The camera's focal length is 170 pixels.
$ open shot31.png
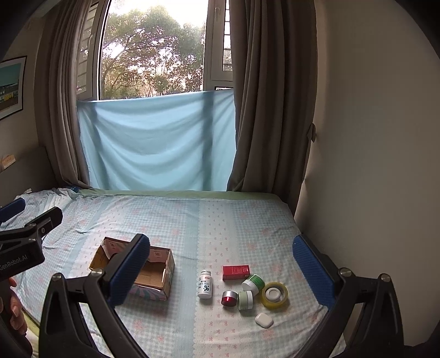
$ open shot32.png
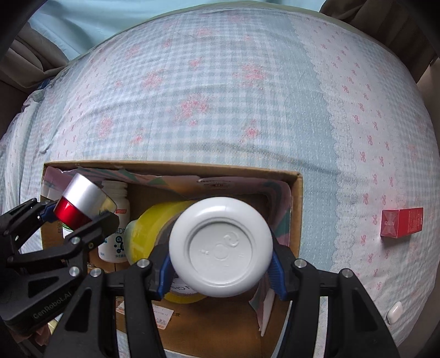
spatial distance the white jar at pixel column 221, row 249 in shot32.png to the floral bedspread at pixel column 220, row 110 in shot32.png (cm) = 18.8
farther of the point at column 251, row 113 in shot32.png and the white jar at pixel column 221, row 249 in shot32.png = point at column 251, row 113 in shot32.png
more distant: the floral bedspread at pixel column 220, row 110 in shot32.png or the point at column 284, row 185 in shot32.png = floral bedspread at pixel column 220, row 110 in shot32.png
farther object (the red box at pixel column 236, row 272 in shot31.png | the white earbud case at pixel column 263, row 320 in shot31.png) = red box
